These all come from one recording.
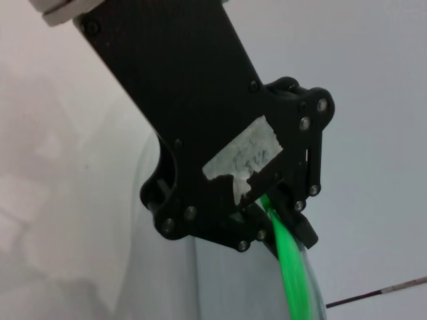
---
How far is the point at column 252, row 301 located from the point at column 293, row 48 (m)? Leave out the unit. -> 0.296
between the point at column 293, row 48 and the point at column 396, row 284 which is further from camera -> point at column 293, row 48
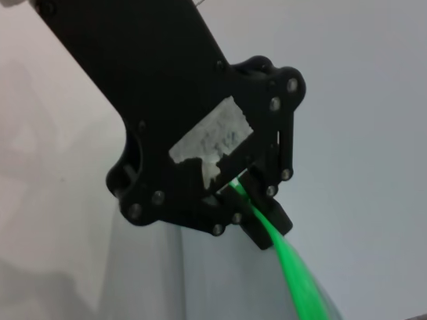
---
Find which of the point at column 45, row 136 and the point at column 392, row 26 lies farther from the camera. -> point at column 392, row 26
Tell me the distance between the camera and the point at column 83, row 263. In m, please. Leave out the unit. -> 0.323
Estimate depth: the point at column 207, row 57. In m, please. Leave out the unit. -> 0.142
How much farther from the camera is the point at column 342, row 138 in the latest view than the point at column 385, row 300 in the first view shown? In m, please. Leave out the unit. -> 0.066
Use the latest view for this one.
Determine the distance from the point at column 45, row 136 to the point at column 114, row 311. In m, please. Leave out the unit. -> 0.133
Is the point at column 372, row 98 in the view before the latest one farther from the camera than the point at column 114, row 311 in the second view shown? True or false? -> True
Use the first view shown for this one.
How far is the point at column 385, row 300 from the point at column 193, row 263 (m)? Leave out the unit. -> 0.183
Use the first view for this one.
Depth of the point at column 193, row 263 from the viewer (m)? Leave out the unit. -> 0.384
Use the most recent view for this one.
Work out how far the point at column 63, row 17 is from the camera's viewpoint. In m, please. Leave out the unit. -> 0.121
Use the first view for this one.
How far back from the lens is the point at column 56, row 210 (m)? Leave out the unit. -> 0.297
